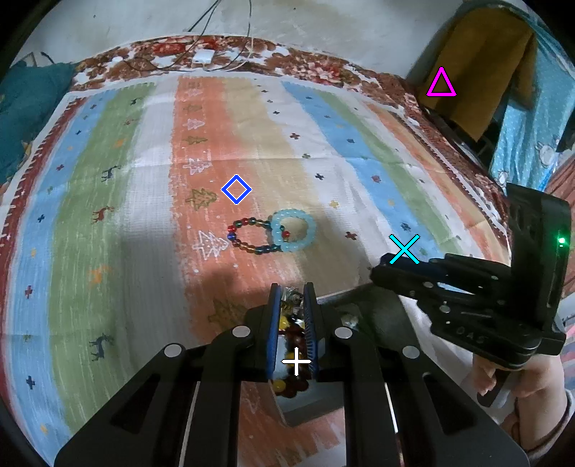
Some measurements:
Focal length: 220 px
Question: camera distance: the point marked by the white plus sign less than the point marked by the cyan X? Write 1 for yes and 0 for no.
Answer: 1

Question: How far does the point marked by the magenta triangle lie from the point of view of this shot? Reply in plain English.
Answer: Close to 30.6 inches.

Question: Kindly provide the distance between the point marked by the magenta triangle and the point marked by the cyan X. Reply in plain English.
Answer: It's about 46.6 inches.

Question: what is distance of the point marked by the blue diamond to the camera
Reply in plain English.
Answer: Roughly 11.6 inches.

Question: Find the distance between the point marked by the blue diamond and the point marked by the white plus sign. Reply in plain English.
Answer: Approximately 9.0 inches.

